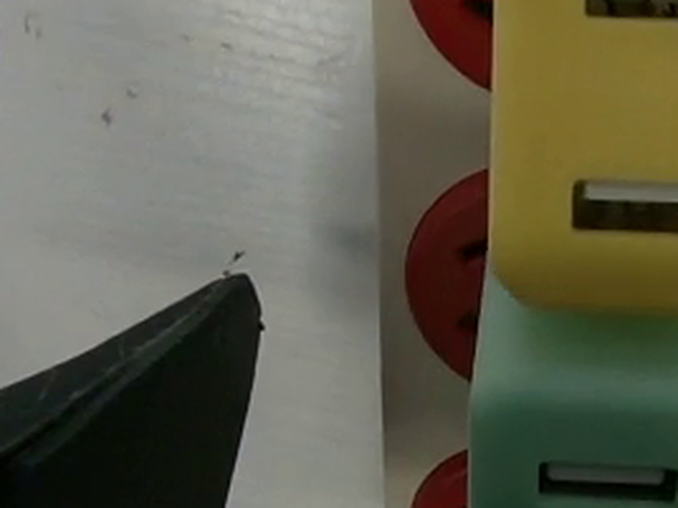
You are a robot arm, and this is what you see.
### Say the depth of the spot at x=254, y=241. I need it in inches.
7.0

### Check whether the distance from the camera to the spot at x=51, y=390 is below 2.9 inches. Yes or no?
No.

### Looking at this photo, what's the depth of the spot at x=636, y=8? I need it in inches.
2.7

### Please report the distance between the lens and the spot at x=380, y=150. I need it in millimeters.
136

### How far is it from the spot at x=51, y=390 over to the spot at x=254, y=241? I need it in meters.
0.073

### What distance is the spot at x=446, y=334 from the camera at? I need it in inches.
5.6

